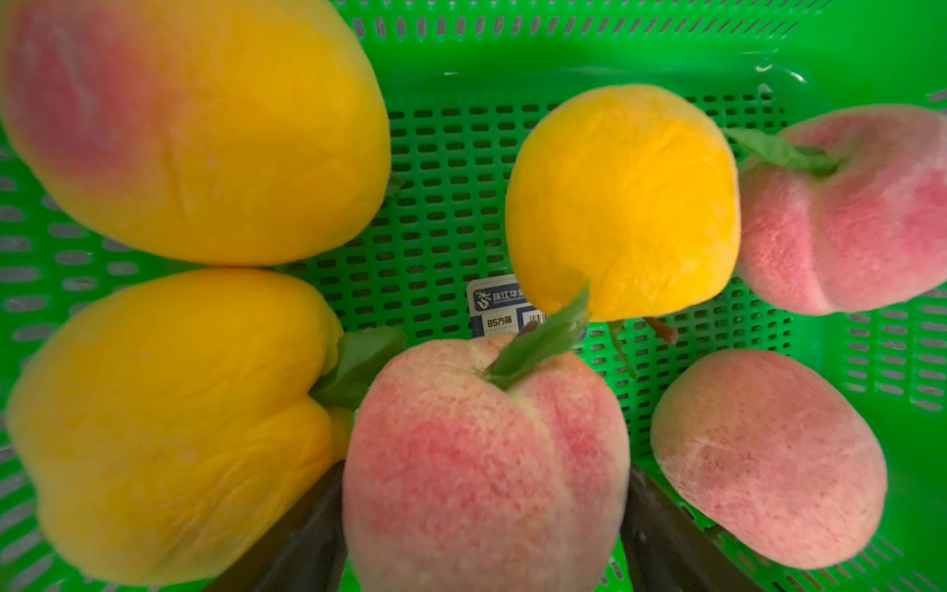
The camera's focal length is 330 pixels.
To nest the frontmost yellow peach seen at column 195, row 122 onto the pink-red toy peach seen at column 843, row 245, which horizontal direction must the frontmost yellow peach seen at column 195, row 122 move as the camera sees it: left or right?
Right.
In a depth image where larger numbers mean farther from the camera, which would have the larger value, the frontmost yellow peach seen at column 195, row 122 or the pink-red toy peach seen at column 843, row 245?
The pink-red toy peach.
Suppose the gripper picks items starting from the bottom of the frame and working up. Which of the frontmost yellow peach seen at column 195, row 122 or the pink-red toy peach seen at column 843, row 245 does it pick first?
The pink-red toy peach.
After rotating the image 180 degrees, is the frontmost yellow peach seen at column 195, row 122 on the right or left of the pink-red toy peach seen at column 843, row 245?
Right.
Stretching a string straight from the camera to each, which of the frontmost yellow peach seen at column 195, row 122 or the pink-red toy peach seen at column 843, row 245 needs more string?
The pink-red toy peach.
